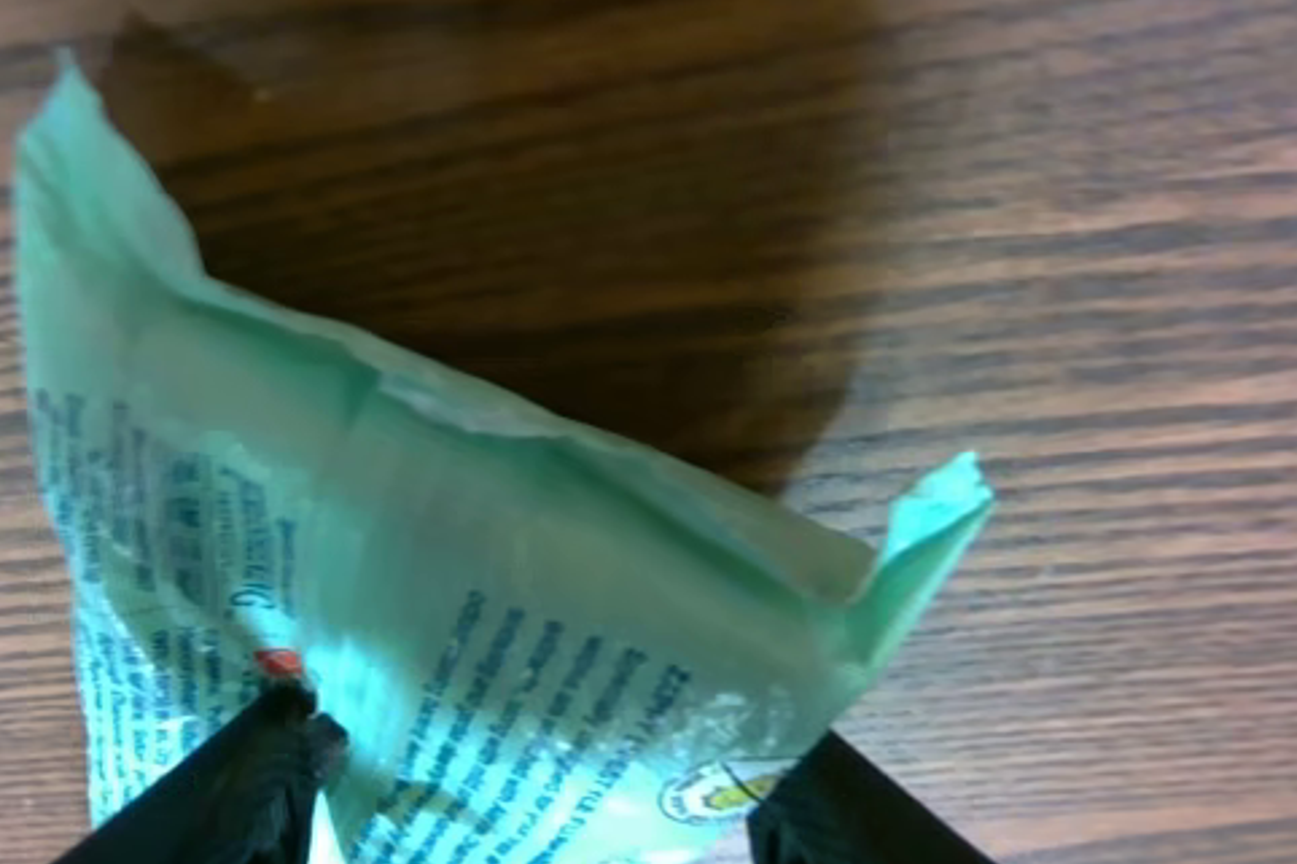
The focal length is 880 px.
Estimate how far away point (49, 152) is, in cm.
7.2
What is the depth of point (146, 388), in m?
0.075
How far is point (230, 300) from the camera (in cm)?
7.6
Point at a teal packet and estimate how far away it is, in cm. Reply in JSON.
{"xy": [582, 633], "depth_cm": 7.3}
